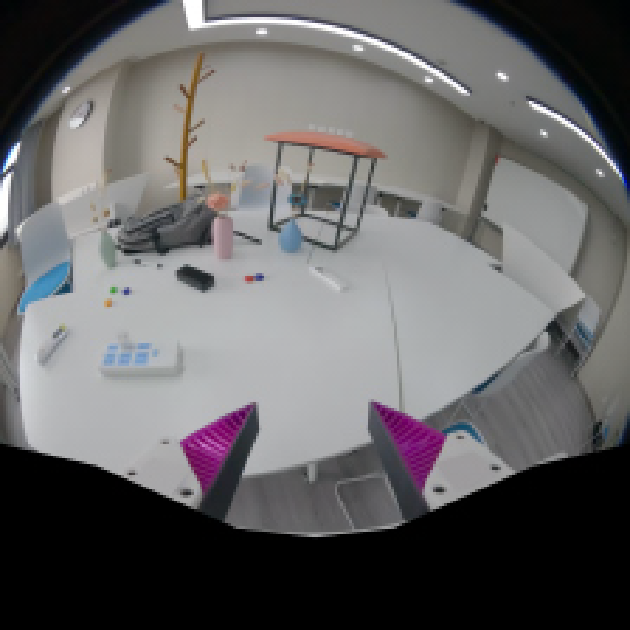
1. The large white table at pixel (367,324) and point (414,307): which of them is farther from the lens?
point (414,307)
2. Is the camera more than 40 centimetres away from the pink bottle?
yes
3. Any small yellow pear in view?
no
